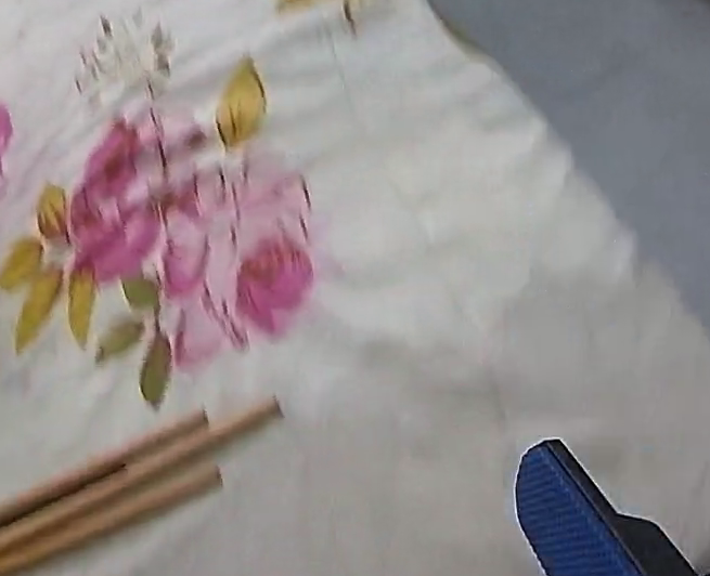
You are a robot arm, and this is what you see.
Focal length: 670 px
Say the depth of the flowered tablecloth seen at (477, 311). Use a full sentence.
Answer:
Seen from the camera, the flowered tablecloth seen at (477, 311) lies at a depth of 22.6 cm.
I'd like the distance from the camera to point (92, 192). Use a full sentence.
Answer:
By my estimate, point (92, 192) is 29.1 cm from the camera.
Measured from the camera, is point (110, 444) farther than point (324, 90)? Write 1 for yes and 0 for no.
Answer:
0
